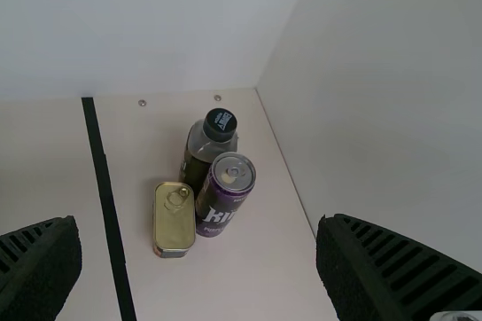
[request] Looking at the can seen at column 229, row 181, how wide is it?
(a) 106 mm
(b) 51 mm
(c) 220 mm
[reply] b
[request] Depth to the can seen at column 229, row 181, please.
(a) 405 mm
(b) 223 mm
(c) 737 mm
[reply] a
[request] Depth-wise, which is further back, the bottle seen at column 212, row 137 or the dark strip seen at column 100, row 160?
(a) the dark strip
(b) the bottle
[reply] a
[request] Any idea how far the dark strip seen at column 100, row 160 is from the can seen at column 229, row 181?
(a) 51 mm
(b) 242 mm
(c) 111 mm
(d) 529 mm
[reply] b
